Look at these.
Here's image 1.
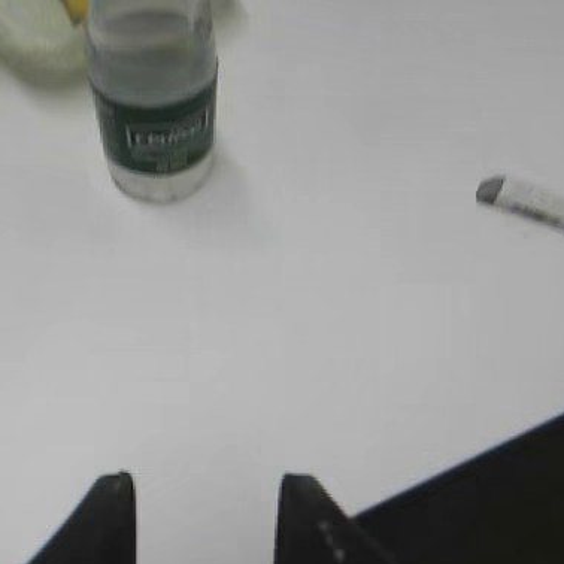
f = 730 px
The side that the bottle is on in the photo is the left.
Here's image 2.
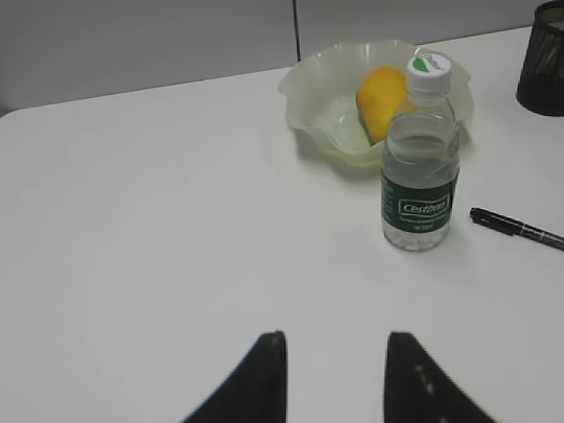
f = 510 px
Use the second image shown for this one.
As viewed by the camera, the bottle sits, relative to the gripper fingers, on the right.
